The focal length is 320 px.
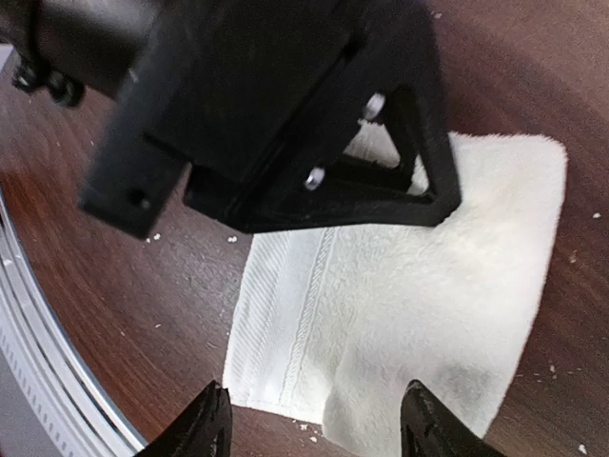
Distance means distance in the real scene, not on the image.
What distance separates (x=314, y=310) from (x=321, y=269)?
18 mm

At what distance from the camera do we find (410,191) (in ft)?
0.361

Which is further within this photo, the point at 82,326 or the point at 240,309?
the point at 82,326

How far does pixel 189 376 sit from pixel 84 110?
217 mm

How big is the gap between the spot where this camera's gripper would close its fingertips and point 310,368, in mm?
44

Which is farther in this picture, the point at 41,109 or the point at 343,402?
the point at 41,109

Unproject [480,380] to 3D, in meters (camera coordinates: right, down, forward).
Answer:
(0.064, 0.058, 0.100)

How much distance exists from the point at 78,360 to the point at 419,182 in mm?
257

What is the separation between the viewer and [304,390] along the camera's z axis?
13.5 cm

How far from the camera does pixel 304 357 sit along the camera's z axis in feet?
0.445

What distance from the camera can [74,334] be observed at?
0.190 meters

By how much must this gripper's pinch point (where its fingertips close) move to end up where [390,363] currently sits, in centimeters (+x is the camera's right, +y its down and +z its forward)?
(3.1, 0.0, 2.5)

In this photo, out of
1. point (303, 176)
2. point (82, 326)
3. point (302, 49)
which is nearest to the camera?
point (302, 49)

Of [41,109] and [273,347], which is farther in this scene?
[41,109]

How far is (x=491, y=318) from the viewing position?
98 mm

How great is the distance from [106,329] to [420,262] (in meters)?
0.198

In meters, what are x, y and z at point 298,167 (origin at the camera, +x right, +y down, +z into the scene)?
(-0.002, -0.013, 0.067)

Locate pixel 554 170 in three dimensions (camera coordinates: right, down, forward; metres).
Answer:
(0.086, -0.020, 0.089)

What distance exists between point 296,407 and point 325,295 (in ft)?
0.190

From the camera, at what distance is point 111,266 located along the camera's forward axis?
181mm

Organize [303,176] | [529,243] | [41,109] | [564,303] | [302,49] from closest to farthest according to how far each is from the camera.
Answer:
[302,49]
[303,176]
[529,243]
[564,303]
[41,109]

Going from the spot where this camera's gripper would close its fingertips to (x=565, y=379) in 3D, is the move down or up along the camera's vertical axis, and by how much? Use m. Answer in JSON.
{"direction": "down", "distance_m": 0.019}

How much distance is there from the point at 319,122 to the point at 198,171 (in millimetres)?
27

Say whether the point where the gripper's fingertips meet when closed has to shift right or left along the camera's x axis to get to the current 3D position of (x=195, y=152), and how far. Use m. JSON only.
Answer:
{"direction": "left", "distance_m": 0.022}

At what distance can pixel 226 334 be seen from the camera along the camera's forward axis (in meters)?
0.156

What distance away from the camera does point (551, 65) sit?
0.122 m

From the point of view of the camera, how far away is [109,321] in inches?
7.05
